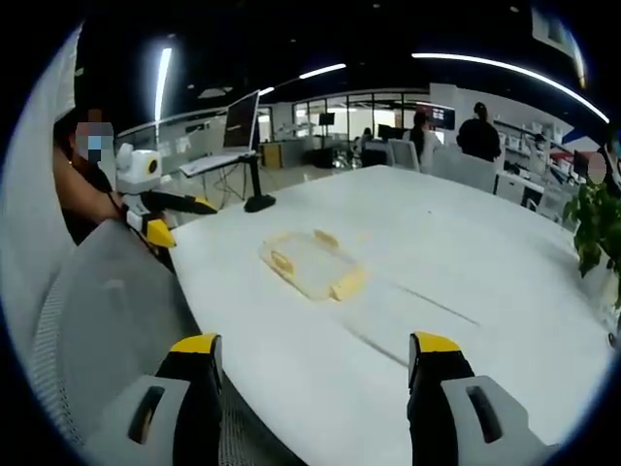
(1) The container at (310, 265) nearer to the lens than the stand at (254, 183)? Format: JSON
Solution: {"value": true}
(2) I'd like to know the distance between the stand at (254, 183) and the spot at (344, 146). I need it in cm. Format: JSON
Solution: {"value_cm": 456.0}
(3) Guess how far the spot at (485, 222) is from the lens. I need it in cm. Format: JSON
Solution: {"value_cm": 46.6}
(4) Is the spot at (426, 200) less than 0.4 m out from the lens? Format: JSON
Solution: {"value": false}
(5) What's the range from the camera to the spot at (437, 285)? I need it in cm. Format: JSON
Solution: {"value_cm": 27.8}
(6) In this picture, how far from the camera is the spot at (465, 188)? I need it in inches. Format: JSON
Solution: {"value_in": 31.1}
